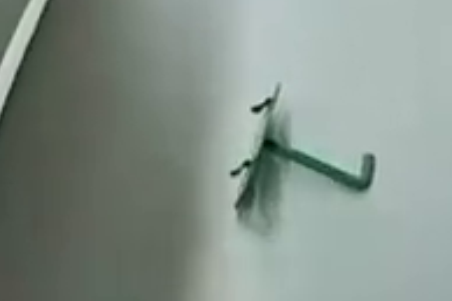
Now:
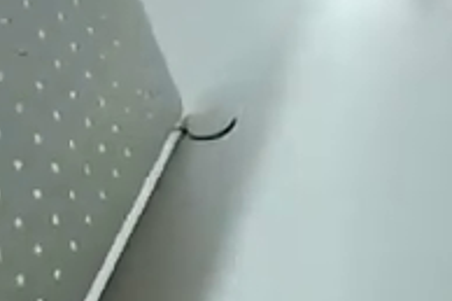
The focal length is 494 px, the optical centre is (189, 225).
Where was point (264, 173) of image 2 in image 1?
out of view
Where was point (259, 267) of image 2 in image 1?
[294, 3]
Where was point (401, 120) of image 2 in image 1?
out of view
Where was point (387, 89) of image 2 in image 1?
out of view
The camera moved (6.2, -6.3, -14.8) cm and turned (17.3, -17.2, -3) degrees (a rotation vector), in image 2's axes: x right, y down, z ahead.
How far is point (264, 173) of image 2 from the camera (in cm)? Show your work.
In image 1: out of view, so can't triangulate
Estimated depth ≈ 41.2 cm
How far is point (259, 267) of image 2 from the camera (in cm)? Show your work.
In image 1: (294, 3)
Lens distortion: too large to triangulate
Estimated depth ≈ 34.7 cm
